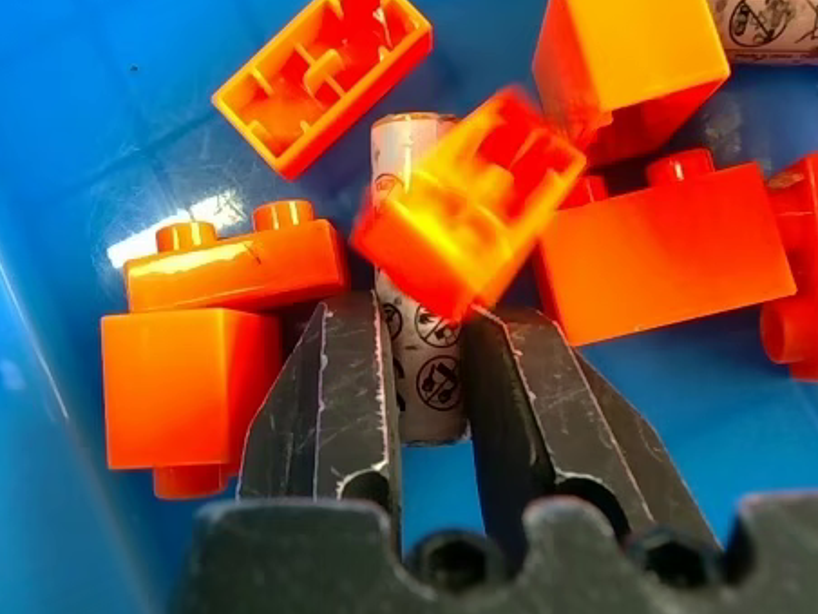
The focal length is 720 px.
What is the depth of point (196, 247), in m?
0.101
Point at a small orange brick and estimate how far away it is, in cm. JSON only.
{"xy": [471, 203], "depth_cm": 8.1}
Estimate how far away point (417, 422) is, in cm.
10.7
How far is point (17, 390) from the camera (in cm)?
10.5
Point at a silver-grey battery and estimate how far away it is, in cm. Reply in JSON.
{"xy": [426, 355], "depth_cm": 10.7}
